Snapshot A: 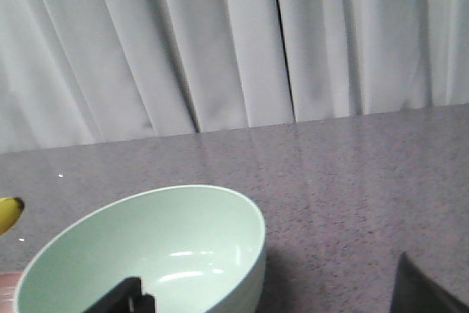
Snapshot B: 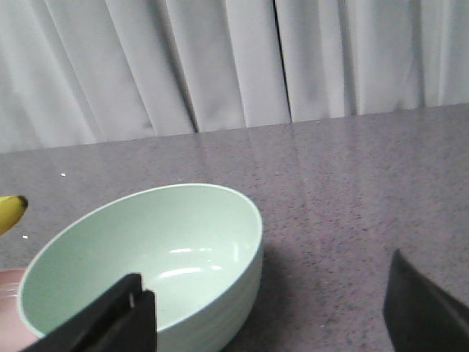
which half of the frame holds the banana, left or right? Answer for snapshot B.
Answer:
left
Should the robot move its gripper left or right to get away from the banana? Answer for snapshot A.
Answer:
right
